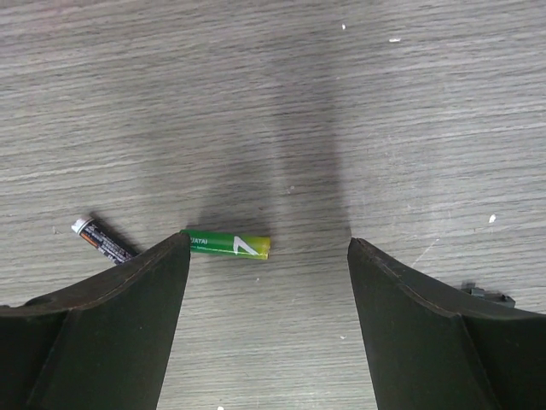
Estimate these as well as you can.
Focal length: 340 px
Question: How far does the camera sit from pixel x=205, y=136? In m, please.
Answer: 0.150m

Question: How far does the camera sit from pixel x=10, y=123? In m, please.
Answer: 0.154m

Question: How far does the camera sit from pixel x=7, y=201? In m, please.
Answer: 0.163m

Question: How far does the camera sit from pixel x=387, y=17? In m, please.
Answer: 0.134m

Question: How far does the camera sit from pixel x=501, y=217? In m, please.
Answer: 0.151m

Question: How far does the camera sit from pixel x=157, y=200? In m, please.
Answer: 0.158m

